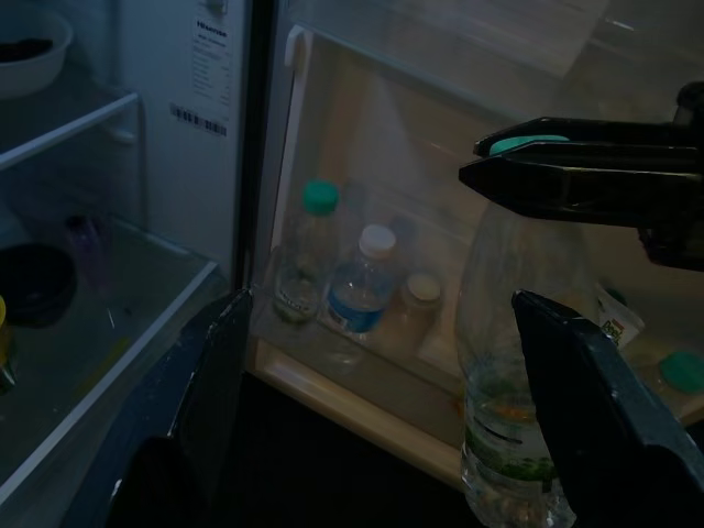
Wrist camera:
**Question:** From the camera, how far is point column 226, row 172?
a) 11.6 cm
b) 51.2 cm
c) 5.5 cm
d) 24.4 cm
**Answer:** b) 51.2 cm

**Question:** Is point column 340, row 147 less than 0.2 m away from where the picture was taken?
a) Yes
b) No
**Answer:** b) No

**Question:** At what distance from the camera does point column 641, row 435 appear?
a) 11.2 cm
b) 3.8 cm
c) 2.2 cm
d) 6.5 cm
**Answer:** d) 6.5 cm

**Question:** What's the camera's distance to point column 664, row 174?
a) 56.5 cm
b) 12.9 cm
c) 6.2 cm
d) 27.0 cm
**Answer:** b) 12.9 cm

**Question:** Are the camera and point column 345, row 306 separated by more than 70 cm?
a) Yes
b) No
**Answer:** b) No

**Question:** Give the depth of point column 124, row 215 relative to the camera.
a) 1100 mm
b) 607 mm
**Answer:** b) 607 mm

